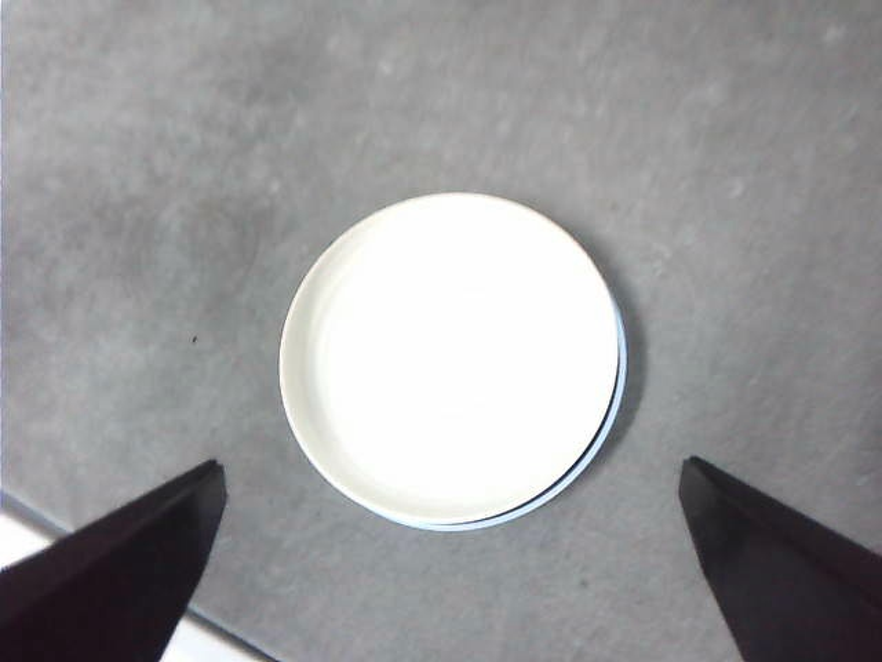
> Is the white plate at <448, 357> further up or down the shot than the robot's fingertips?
up
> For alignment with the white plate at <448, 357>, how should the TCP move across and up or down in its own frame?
3 millimetres left / 89 millimetres down
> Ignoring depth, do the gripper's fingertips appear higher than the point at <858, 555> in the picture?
yes
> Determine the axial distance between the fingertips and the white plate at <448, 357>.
261 millimetres
